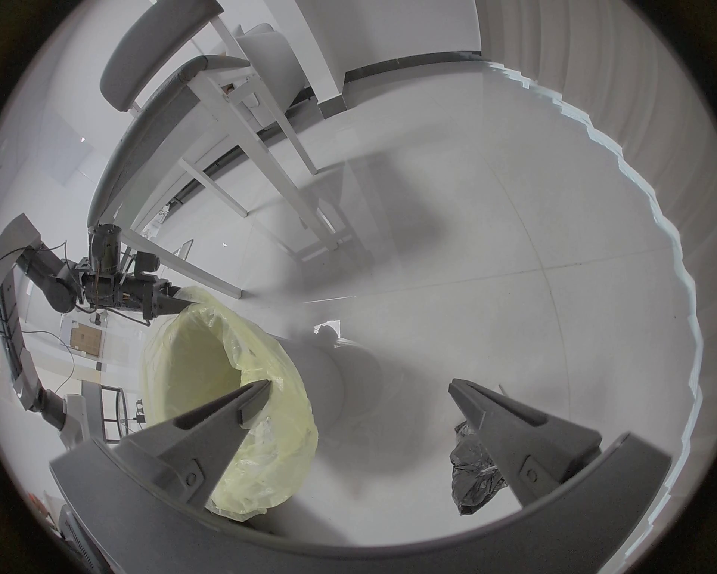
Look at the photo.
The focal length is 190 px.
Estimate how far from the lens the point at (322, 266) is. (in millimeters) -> Around 471 mm.
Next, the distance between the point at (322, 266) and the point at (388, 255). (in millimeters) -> Around 165 mm.
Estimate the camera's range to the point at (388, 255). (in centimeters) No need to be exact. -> Around 42 cm.
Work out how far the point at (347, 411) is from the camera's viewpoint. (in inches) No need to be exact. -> Around 13 in.
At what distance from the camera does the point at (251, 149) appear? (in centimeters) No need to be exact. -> Around 22 cm.
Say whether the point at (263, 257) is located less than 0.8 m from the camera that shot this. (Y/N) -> Y.
